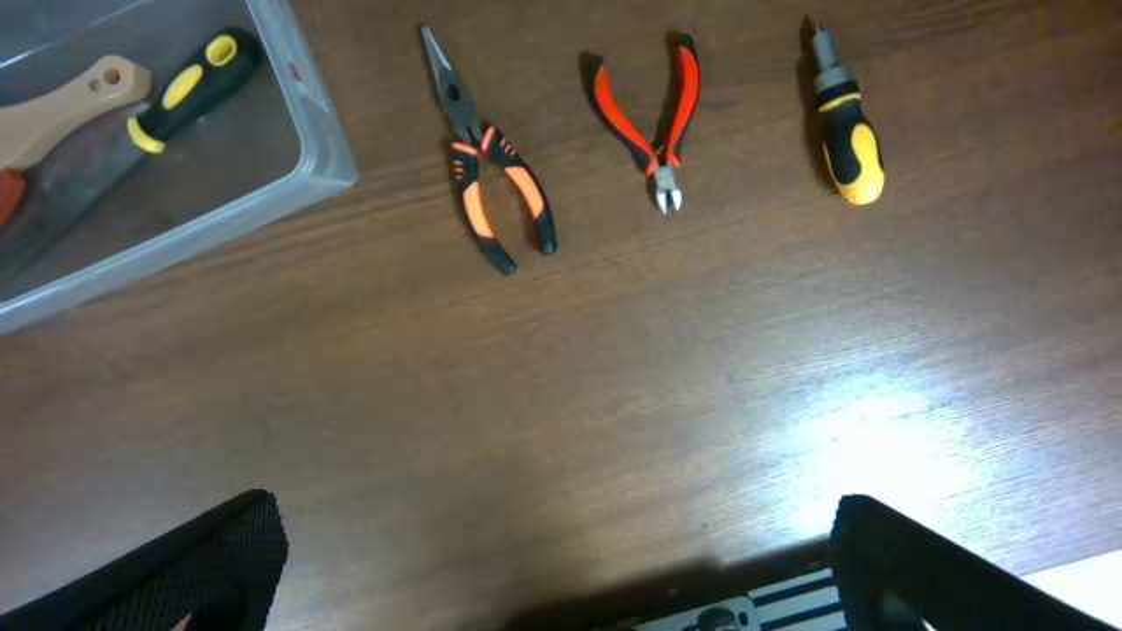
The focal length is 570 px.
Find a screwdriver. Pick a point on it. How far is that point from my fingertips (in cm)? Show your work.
Where the fingertips would meet: at (554, 523), depth ≈ 9.5 cm
Screwdriver: at (851, 146), depth ≈ 35.4 cm
Ahead = object depth - fingertip depth = 35.4 - 9.5 = 25.9 cm
Right of the fingertips ≈ 18.5 cm
Down from the fingertips ≈ -14.0 cm
Total distance = √(ahead² + right² + down²) = √(25.9² + 18.5² + (-14.0)²) = 34.8 cm
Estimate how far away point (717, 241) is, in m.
0.39
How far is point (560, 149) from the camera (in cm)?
38.2
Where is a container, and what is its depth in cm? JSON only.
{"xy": [258, 160], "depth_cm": 38.6}
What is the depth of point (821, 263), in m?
0.39
